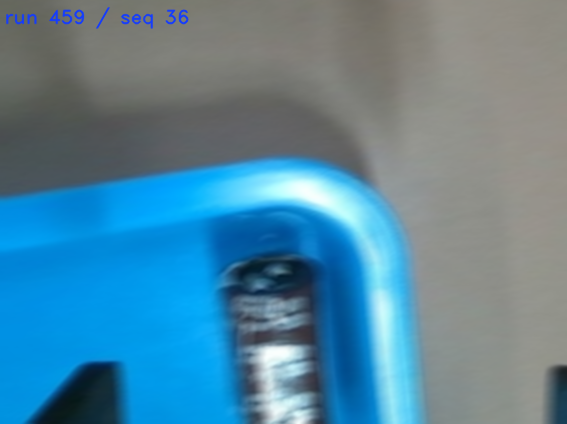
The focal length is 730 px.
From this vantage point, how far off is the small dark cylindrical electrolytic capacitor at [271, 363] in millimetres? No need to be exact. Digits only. 216
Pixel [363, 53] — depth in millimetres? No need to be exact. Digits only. 218
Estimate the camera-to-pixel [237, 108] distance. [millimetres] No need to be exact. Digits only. 221
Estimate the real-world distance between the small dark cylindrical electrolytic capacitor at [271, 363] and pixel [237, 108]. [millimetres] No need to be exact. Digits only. 75
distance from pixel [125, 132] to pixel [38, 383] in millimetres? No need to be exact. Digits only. 85
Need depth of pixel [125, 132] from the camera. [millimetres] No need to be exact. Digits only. 221
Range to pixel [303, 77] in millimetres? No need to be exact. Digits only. 220
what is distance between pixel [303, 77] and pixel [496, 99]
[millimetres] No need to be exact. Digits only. 63
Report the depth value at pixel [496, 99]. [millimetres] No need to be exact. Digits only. 227
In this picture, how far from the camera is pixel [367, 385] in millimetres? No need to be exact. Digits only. 227
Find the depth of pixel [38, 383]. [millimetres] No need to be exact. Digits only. 245
